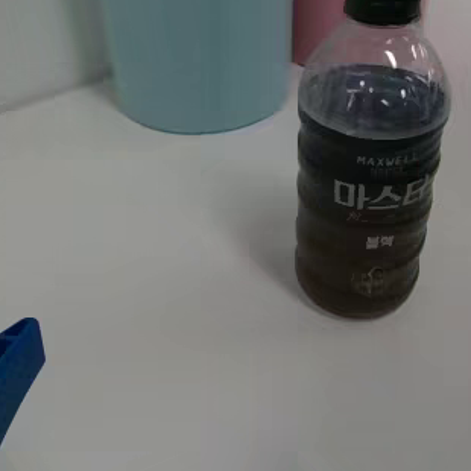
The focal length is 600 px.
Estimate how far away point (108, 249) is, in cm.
36.8
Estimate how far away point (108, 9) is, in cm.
43.3
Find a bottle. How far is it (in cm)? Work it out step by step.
Position in the image: (373, 155)
Edges: (299, 132), (441, 135)
Size in the image = √((441 - 299)² + (135 - 132)²) = 142 px
Real size ≈ 6.3 cm
Distance from the camera = focal length × real size / size in the image = 600 × 6.3 / 142 = 26.6 cm
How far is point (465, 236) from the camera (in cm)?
36.4
